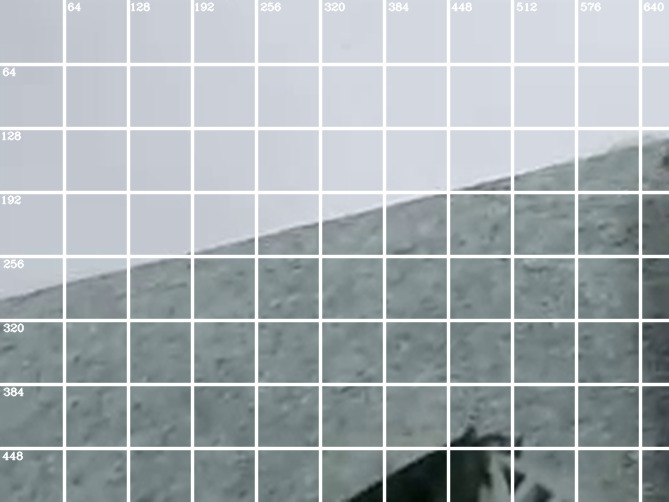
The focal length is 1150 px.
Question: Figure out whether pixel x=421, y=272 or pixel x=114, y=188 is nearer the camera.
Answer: pixel x=421, y=272

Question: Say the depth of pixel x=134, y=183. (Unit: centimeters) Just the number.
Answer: 47.2

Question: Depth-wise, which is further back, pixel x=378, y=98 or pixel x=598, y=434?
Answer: pixel x=378, y=98

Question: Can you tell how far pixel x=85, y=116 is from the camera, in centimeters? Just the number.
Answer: 46.1

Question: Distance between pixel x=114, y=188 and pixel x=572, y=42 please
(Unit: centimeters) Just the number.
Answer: 18.8

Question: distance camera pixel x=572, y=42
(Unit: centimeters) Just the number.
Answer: 42.7

